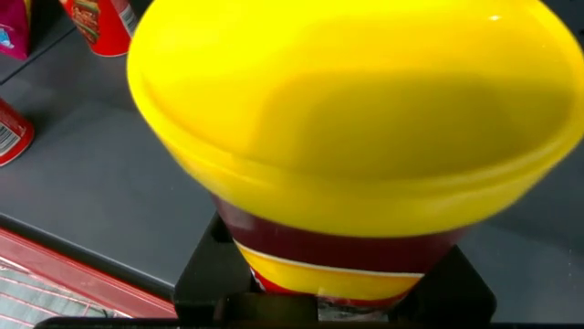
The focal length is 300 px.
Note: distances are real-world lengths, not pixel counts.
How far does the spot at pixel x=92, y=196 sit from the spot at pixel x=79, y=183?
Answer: 0.022 meters
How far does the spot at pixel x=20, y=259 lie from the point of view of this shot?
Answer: 0.239 meters
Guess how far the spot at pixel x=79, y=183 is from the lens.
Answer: 0.264 meters
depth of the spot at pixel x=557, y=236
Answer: 0.246 meters
